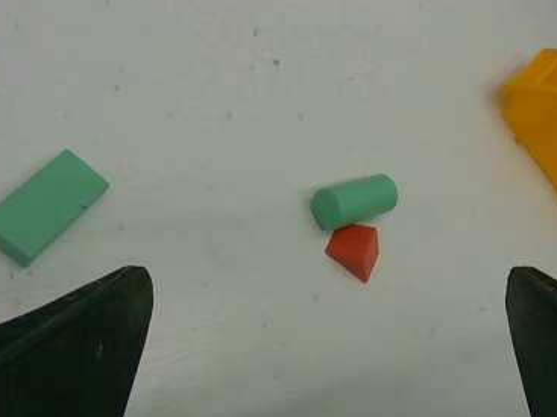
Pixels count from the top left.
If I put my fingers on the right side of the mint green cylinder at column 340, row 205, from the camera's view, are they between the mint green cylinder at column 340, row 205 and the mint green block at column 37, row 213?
no
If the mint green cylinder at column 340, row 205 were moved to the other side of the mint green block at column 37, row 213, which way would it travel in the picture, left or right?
left
